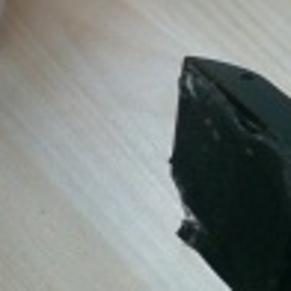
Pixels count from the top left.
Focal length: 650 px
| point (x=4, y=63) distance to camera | 26.3 centimetres |
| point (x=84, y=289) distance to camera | 24.9 centimetres |
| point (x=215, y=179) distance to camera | 9.7 centimetres |
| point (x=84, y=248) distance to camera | 25.3 centimetres |
